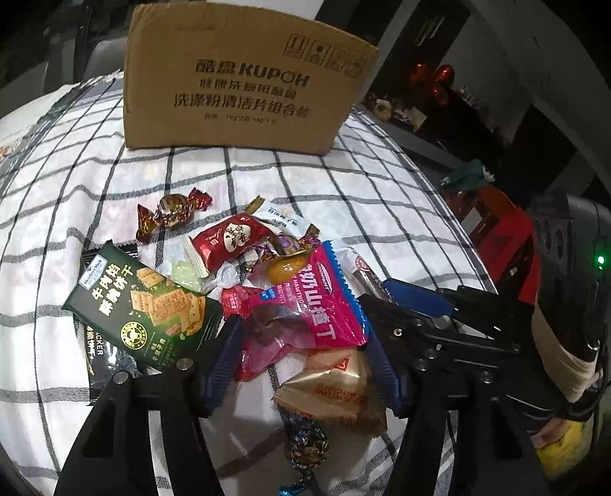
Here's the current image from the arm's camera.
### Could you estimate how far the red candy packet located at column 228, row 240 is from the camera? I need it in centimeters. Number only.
13.5

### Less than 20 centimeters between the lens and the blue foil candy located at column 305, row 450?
Yes

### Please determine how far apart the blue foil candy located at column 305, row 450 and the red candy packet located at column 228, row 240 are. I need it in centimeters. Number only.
12.8

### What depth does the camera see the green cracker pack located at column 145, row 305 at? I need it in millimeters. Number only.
97

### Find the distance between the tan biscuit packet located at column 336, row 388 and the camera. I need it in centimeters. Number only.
9.3

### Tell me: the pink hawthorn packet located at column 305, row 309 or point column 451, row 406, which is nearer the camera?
point column 451, row 406

